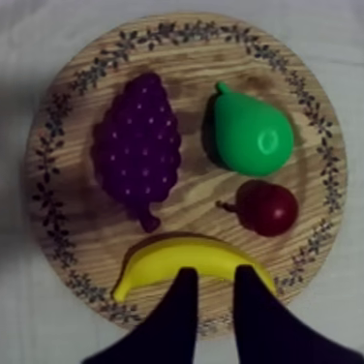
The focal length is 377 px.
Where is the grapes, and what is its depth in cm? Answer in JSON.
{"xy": [137, 146], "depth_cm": 30.8}
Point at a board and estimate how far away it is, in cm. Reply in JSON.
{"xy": [193, 208], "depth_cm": 36.7}
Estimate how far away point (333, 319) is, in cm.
41.1
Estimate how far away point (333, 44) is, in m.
0.410
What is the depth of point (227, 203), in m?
0.368
